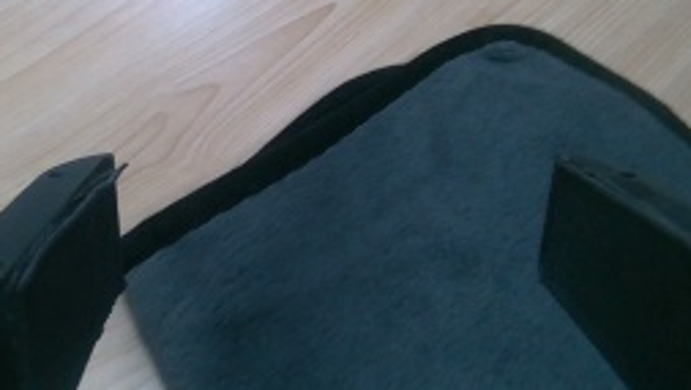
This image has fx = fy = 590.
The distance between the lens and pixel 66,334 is 0.07 meters.
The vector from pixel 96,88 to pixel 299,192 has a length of 0.10 meters.
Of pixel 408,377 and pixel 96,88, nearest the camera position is pixel 408,377.
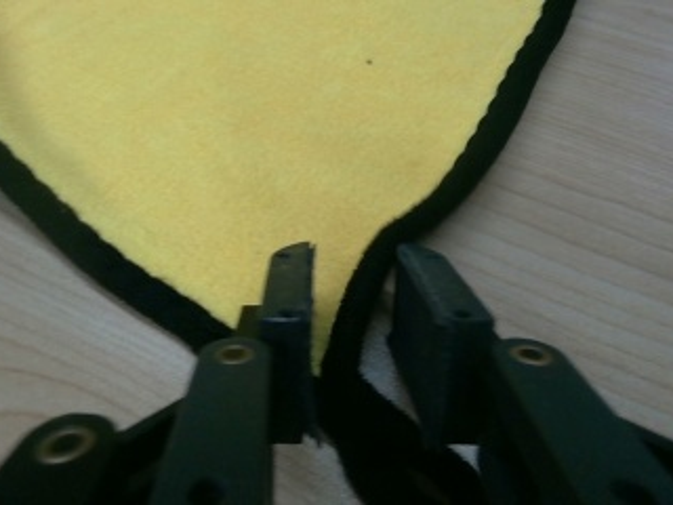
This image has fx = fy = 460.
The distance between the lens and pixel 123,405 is 0.10 meters.
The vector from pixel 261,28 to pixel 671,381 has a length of 0.17 meters.
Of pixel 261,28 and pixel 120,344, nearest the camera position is pixel 120,344.
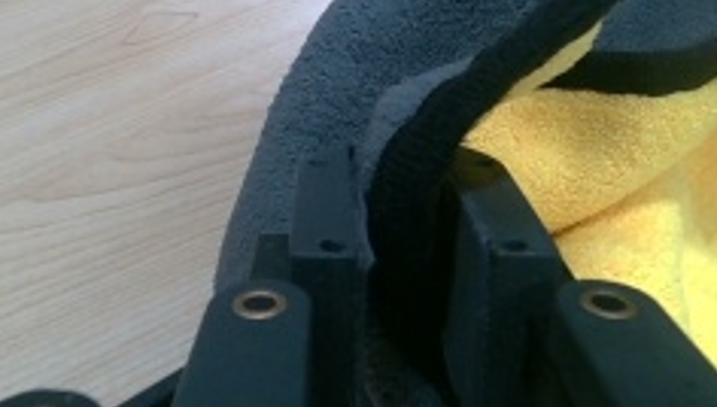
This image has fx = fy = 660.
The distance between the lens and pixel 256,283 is 0.08 meters.
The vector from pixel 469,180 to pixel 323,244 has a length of 0.03 meters.
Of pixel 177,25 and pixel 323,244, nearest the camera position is pixel 323,244.
